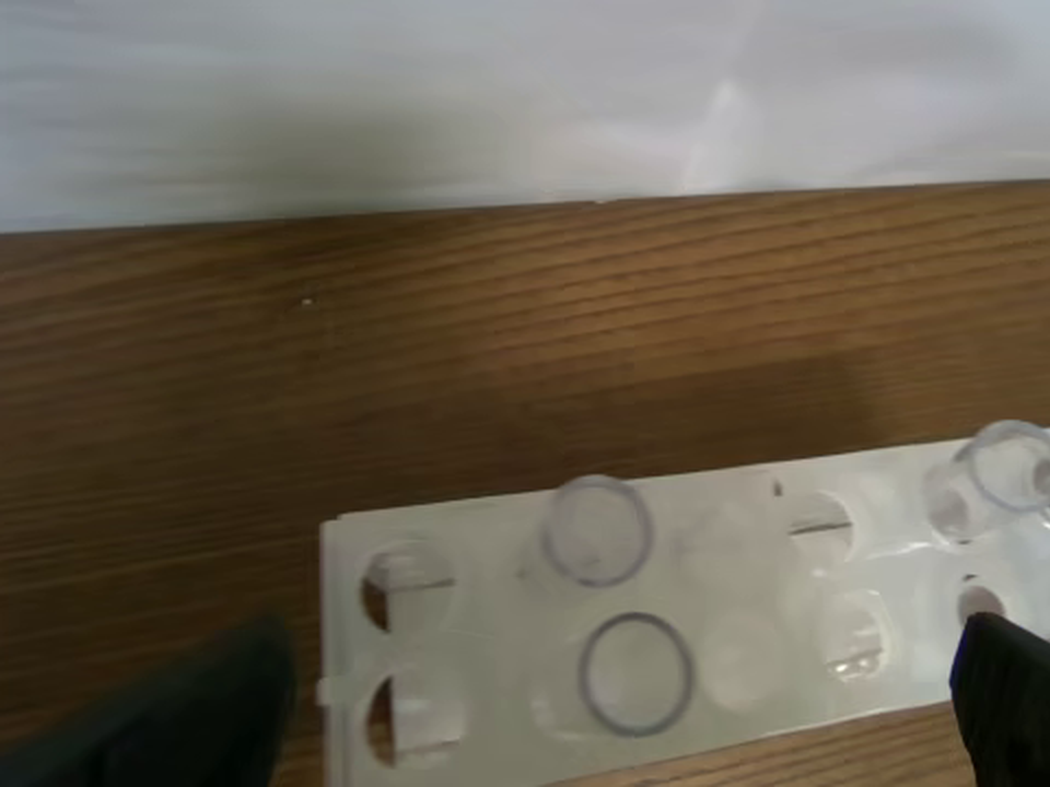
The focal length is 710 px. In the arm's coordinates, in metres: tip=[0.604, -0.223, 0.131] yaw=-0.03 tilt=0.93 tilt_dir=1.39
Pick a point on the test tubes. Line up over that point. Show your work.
Test tubes: pixel (596, 532)
Where the gripper would land: (585, 677)
Offset right in the image ≈ -0.001 m
Offset up in the image ≈ 0.027 m
Image right, in the arm's axes = (cos(yaw), sin(yaw)) = (cos(-0.03), sin(-0.03)) = (1.000, -0.030)
Image up, in the arm's axes = (-sin(yaw), cos(yaw)) = (0.030, 1.000)
Move = offset right · image right + offset up · image up = -0.001 · (1.000, -0.030) + 0.027 · (0.030, 1.000) = (0.000, 0.027) m
Target = tip + move = (0.604, -0.223) + (0.000, 0.027) = (0.604, -0.196) m
Distance to move = √(0.000² + 0.027²) = 0.027 m
Lined up already (within 0.02 m)? 0.027 ≥ 0.02, so no
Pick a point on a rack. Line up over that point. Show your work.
Rack: pixel (749, 595)
Where the gripper would land: (585, 677)
Offset right in the image ≈ 0.033 m
Offset up in the image ≈ 0.017 m
Image right, in the arm's axes = (cos(yaw), sin(yaw)) = (cos(-0.03), sin(-0.03)) = (1.000, -0.030)
Image up, in the arm's axes = (-sin(yaw), cos(yaw)) = (0.030, 1.000)
Move = offset right · image right + offset up · image up = 0.033 · (1.000, -0.030) + 0.017 · (0.030, 1.000) = (0.034, 0.016) m
Target = tip + move = (0.604, -0.223) + (0.034, 0.016) = (0.638, -0.207) m
Distance to move = √(0.034² + 0.016²) = 0.038 m
Lined up already (within 0.02 m)? 0.038 ≥ 0.02, so no
